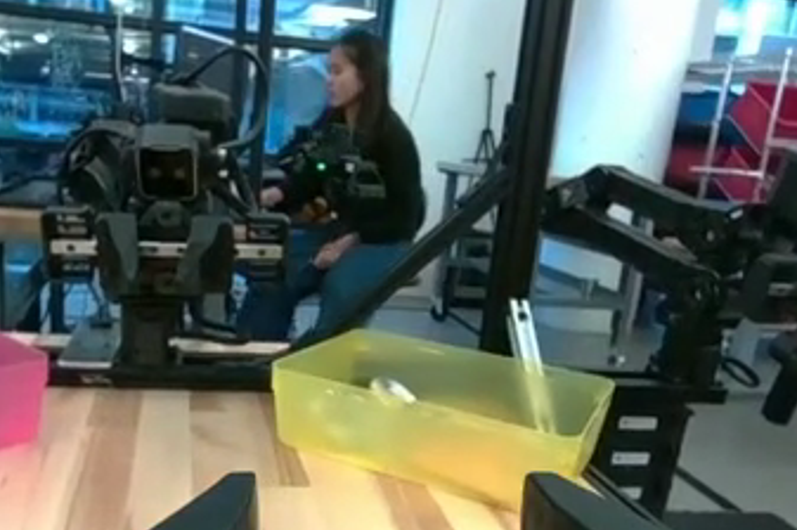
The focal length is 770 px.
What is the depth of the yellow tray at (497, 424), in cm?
58.6
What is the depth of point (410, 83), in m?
4.31
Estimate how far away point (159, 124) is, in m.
0.60
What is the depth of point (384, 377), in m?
0.78
